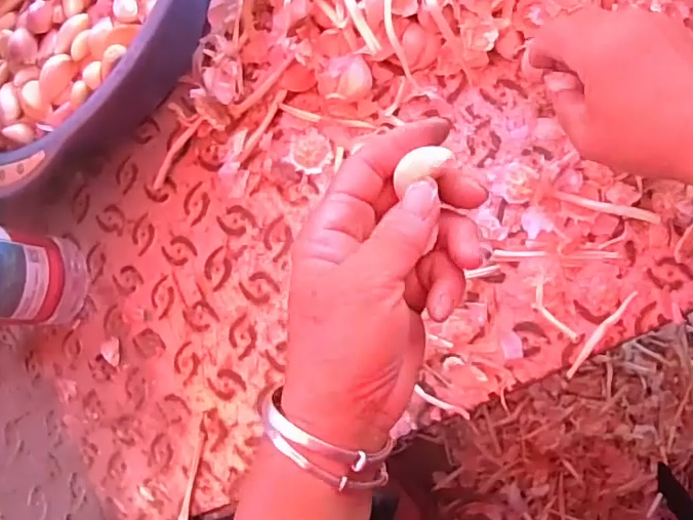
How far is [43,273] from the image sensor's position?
401 millimetres

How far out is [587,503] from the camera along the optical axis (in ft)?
2.133

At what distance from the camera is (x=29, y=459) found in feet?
1.338

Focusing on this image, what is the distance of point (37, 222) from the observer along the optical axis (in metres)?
0.475

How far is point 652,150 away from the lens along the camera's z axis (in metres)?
0.260

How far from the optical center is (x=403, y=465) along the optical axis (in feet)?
2.399

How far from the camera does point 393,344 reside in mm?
248

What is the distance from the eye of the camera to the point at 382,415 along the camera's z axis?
265mm

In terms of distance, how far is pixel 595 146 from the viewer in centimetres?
28.2
